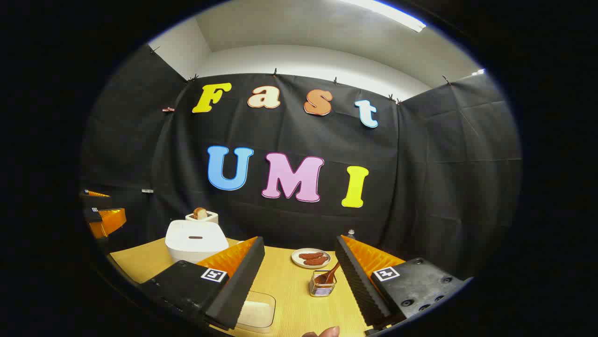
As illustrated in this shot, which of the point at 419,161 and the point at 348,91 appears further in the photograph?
the point at 348,91

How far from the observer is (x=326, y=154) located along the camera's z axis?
95.9cm

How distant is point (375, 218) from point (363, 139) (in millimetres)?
673

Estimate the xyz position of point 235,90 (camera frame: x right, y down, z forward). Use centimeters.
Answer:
(-48.9, -70.9, 90.2)

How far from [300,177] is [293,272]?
2.029 feet

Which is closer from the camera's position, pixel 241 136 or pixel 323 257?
pixel 323 257

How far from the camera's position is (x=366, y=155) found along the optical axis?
1.01m

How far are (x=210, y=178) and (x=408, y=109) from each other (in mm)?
1778

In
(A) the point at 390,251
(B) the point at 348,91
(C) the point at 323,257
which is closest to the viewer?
(C) the point at 323,257

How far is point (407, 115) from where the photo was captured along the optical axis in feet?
3.39

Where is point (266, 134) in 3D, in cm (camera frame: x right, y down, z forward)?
(-21.6, -27.6, 91.3)

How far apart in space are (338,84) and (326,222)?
1.25m

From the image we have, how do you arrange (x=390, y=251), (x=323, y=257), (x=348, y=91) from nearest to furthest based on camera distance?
(x=323, y=257) → (x=390, y=251) → (x=348, y=91)

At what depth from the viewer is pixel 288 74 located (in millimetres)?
1035

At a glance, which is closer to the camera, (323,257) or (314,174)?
(323,257)

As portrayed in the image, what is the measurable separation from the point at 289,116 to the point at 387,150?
807mm

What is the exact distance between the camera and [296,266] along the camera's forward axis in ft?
1.90

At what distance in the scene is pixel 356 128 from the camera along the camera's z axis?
1017 mm

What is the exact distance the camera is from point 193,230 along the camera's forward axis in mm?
465

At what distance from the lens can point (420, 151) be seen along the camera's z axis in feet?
2.86

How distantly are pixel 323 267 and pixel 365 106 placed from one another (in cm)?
131.6

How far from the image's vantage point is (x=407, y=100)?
1040mm

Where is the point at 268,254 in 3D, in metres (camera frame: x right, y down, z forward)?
(-0.166, 0.489, 0.670)
